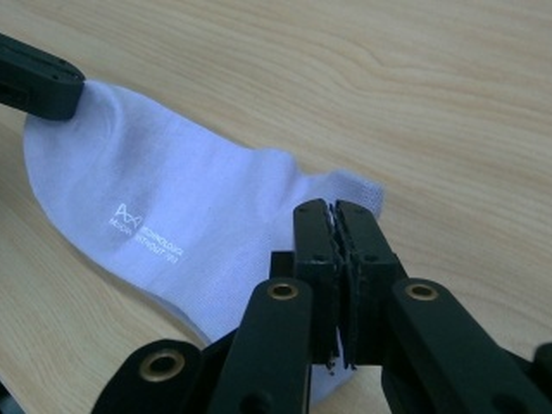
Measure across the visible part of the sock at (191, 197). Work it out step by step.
Real span ≈ 8.7 cm
Edges: (153, 300), (215, 135)
Span in the image = √((215 - 153)² + (300 - 135)²) = 176 px
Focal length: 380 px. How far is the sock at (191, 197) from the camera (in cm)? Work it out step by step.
Depth = focal length · real span / span in the image = 380 · 8.7 / 176 = 18.8 cm
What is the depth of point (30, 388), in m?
0.157
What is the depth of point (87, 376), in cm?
15.6
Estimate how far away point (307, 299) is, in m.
0.069
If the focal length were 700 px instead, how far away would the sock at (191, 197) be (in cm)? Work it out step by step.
Depth = focal length · real span / span in the image = 700 · 8.7 / 176 = 34.6 cm
